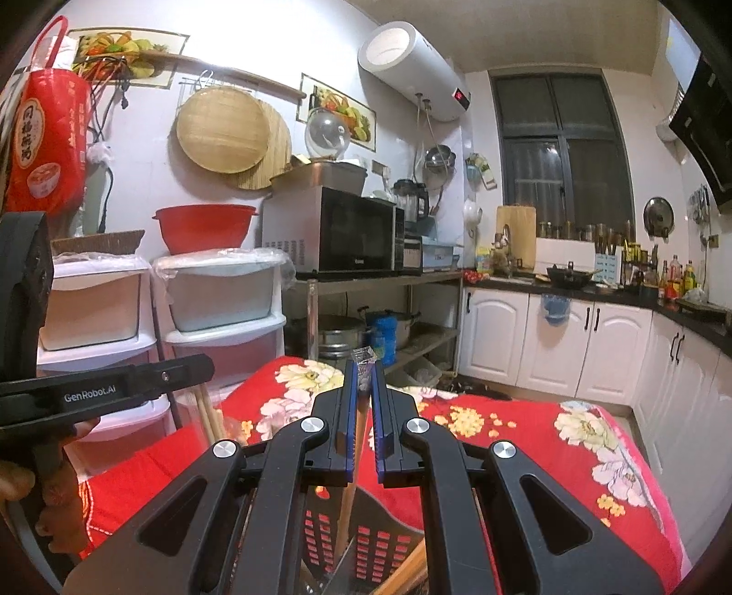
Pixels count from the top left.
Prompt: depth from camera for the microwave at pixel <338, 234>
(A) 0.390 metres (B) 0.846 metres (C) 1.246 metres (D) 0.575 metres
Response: (B) 0.846 metres

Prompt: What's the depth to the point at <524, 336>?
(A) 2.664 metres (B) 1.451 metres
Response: (B) 1.451 metres

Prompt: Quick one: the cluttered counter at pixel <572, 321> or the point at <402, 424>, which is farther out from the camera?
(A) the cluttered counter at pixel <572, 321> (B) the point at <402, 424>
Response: (A) the cluttered counter at pixel <572, 321>

